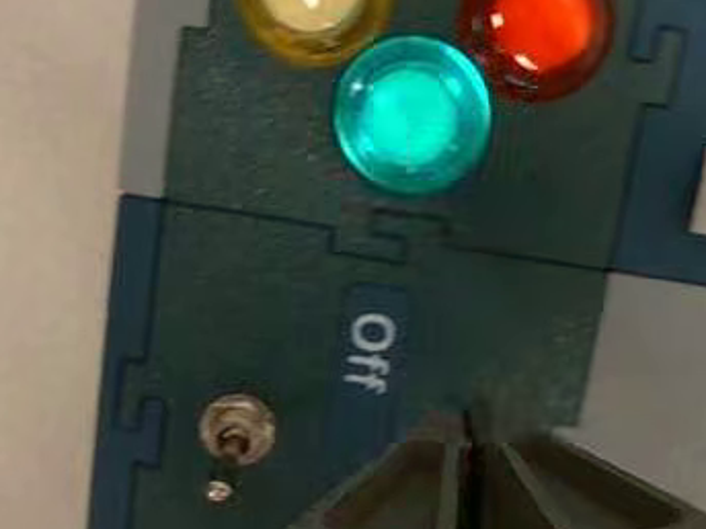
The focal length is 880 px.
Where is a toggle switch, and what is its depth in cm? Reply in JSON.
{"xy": [234, 431], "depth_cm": 20.0}
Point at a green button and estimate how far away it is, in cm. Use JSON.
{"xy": [411, 109], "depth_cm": 18.0}
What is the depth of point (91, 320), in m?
0.286
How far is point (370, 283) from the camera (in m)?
0.195
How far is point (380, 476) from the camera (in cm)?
9.2
